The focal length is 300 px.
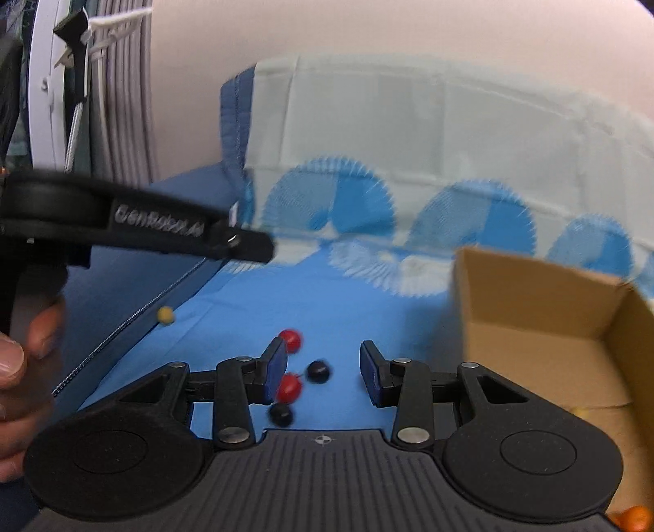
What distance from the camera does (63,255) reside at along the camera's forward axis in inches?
3.50

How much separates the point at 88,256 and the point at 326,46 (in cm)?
78.3

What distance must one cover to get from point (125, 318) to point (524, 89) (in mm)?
806

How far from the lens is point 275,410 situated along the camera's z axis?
0.280 meters

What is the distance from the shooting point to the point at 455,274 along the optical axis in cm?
30.2

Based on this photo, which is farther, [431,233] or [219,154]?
[219,154]

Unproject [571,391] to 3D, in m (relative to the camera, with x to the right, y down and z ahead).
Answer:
(0.292, 0.138, 0.252)

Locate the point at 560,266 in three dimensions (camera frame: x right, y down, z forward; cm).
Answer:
(29.5, -1.0, 29.8)

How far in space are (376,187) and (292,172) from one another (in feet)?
0.557

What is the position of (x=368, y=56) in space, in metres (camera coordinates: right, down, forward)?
(0.089, -0.442, 0.499)

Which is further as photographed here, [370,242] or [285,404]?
[370,242]

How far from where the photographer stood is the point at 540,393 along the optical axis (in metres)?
0.260

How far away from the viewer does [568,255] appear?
19.49 inches

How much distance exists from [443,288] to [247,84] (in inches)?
23.21

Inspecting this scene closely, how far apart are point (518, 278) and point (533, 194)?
0.287 m

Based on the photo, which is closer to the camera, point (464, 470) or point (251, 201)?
point (464, 470)

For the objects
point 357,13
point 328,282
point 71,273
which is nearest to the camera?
point 71,273

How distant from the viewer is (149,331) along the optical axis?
0.402 meters

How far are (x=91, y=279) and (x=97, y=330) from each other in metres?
0.065

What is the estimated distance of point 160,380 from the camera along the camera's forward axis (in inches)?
3.06

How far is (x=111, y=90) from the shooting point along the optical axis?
0.622 m

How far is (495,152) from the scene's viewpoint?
0.488m

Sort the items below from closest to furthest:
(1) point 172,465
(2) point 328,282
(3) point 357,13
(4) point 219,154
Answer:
(1) point 172,465
(2) point 328,282
(3) point 357,13
(4) point 219,154
